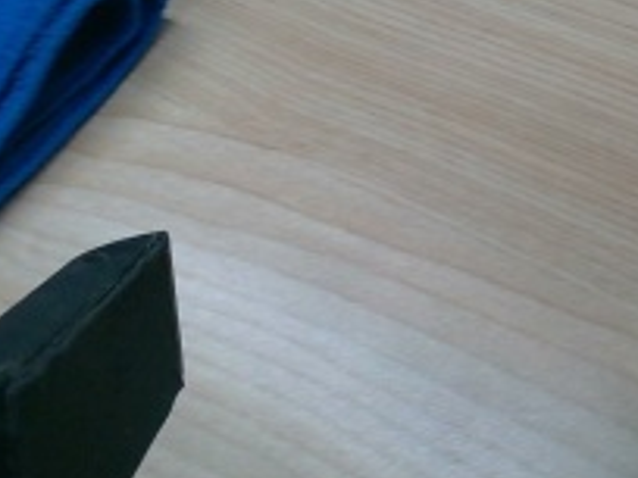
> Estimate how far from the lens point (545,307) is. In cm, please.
It's 13.4 cm away.
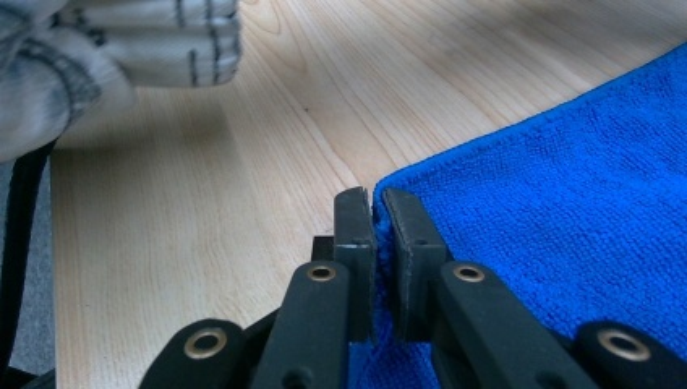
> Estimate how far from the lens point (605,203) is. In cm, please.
It's 11.2 cm away.
